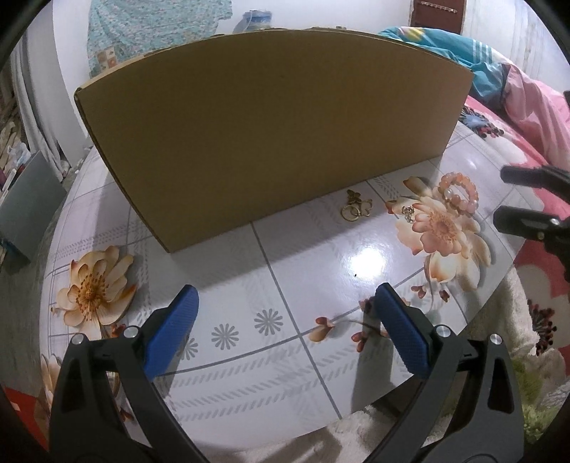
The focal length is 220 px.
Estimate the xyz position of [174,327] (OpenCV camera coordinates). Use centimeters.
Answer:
(-4.9, 4.4, 7.9)

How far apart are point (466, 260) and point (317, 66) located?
0.533ft

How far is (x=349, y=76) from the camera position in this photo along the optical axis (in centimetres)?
8.6

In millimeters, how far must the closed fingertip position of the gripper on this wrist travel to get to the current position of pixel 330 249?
35

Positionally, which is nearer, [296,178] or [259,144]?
[259,144]

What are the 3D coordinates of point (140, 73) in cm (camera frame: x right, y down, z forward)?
(-5.1, -5.3, 4.9)

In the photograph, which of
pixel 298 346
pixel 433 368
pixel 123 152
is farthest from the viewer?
pixel 298 346

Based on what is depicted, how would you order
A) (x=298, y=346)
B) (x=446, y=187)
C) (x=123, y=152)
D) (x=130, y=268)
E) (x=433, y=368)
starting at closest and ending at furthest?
(x=433, y=368), (x=123, y=152), (x=298, y=346), (x=130, y=268), (x=446, y=187)

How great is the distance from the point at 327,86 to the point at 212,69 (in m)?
0.055

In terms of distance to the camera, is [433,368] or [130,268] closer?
[433,368]

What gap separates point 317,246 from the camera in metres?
0.134

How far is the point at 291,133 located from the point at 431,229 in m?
0.125

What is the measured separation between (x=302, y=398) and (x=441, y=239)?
0.141 meters

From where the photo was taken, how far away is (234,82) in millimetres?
71

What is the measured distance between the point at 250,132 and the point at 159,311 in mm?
92

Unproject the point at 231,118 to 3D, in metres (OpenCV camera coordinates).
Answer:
(-0.024, -0.047, 0.084)

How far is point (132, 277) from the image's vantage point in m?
0.118

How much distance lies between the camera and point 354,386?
84mm

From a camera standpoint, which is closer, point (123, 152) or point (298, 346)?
point (123, 152)

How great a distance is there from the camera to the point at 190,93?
66 millimetres

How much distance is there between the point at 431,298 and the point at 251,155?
0.442ft

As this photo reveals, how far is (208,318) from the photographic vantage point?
0.351ft

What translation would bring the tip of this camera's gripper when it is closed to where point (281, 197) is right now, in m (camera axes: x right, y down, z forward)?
(-0.003, -0.054, 0.009)

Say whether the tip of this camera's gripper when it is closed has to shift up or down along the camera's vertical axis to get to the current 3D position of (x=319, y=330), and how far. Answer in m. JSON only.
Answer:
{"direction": "down", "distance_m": 0.019}

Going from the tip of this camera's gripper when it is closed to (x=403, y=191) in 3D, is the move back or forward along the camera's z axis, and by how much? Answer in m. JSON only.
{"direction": "forward", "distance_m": 0.034}

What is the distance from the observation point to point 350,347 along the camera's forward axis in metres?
0.097

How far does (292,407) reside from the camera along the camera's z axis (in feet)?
0.257
